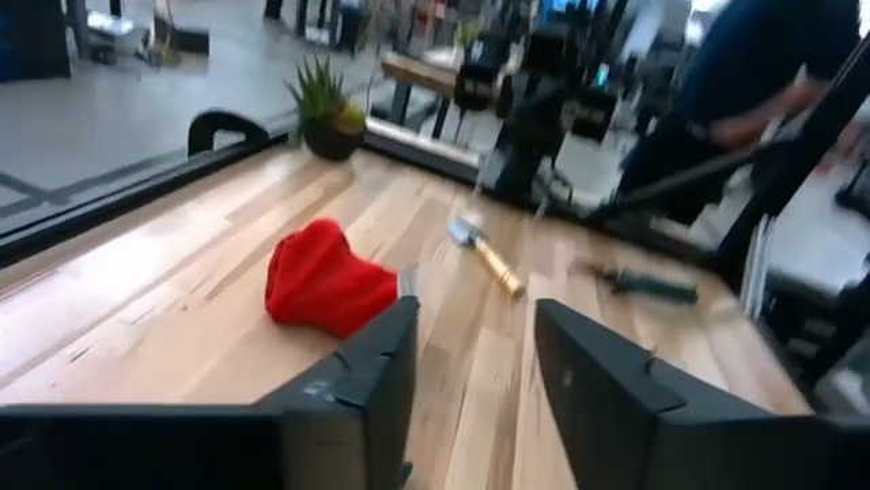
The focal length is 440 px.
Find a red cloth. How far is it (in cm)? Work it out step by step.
Location: (331, 290)
Edge pixels: (292, 325), (352, 253)
Apparent size = √((352 - 292)² + (325 - 253)²) = 94 px
Actual size ≈ 7.7 cm
Distance = focal length × actual size / apparent size = 440 × 7.7 / 94 = 36.0 cm
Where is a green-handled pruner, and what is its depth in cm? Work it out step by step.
Location: (630, 281)
Edge pixels: (596, 277), (697, 295)
Apparent size = √((697 - 596)² + (295 - 277)²) = 103 px
Actual size ≈ 14.0 cm
Distance = focal length × actual size / apparent size = 440 × 14.0 / 103 = 59.8 cm
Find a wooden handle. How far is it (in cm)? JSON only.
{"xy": [499, 267], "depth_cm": 52.4}
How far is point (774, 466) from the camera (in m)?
0.040
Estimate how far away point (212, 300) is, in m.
0.372
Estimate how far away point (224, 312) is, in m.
0.364
